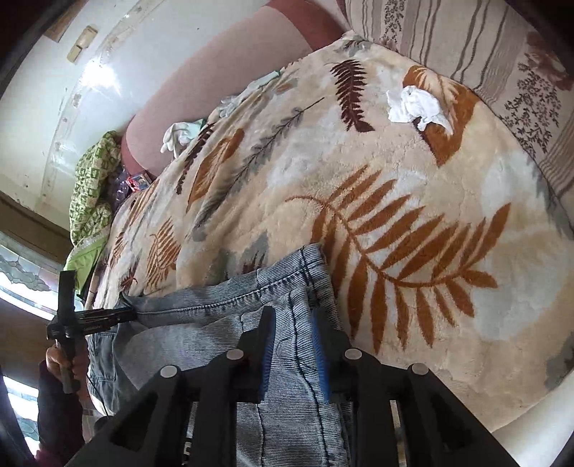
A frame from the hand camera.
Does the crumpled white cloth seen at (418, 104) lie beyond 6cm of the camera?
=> yes
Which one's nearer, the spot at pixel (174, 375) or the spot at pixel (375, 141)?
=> the spot at pixel (174, 375)
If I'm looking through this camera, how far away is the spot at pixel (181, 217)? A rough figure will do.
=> 35cm
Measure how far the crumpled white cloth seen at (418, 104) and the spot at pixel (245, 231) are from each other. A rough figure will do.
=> 22cm
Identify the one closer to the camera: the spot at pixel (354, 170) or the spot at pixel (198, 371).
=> the spot at pixel (198, 371)
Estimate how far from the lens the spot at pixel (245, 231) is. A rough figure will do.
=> 24cm
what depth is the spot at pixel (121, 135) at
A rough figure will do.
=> 58cm
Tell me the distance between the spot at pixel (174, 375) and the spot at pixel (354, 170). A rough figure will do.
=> 20cm
